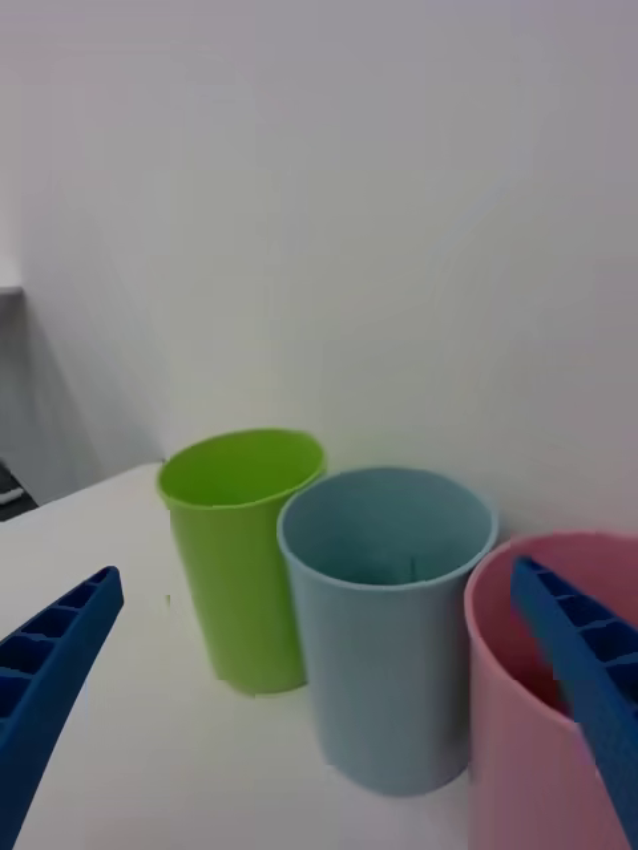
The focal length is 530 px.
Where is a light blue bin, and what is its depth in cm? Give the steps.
Pixel: (382, 553)
Opposite edges: (355, 781), (395, 467)
Apparent span = sqrt((395 - 355)^2 + (781 - 467)^2) = 317 px
Physical span: about 26.3 cm
Distance = focal length * physical span / apparent span = 530 * 26.3 / 317 = 44.0 cm
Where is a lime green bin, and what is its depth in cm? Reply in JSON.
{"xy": [225, 509], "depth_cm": 42.9}
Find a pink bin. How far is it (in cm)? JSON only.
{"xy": [528, 772], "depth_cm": 26.8}
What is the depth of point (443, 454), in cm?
50.6
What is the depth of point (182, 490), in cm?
52.0
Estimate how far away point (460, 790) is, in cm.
41.5
